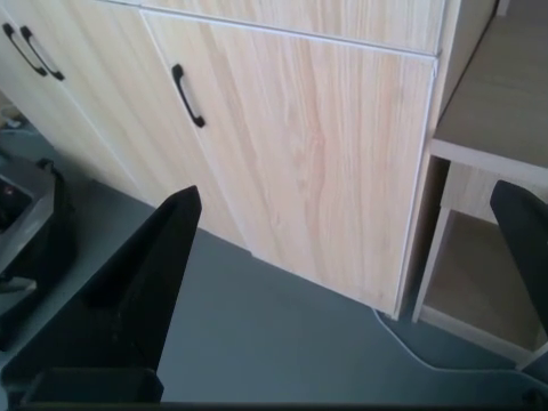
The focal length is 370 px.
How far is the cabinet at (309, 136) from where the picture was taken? It's 58.2 centimeters away.
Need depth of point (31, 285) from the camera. Approximately 112.7 centimeters.
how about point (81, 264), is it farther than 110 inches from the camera No.
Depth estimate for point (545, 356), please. Depth: 88.8 centimeters.
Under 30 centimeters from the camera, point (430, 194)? No.
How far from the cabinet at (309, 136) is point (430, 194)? Somewhere around 21.7 centimeters.
